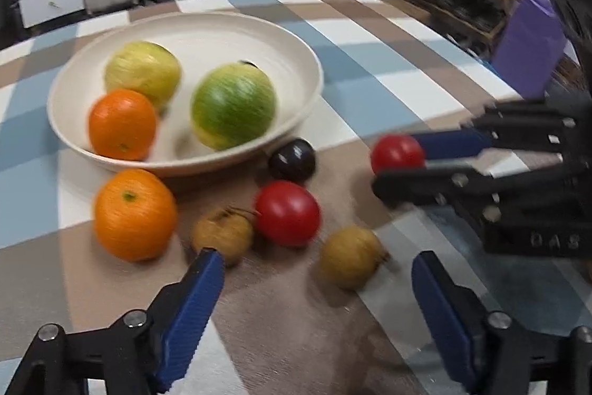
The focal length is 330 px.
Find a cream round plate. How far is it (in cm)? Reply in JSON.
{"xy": [201, 40], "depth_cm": 26.6}
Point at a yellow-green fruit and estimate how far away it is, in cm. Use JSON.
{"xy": [148, 69], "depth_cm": 16.2}
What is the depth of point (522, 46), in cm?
109.1
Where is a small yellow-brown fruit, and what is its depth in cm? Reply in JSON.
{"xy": [225, 231], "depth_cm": 12.8}
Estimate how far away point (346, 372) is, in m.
0.116
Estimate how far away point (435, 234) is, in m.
0.174
